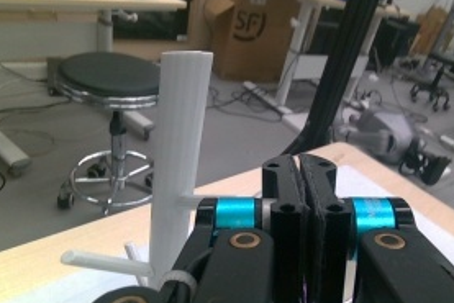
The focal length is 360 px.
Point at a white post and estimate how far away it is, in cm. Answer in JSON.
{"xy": [186, 64], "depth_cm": 13.3}
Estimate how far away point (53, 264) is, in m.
0.353
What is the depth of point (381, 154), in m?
2.007
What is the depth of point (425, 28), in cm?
407.9
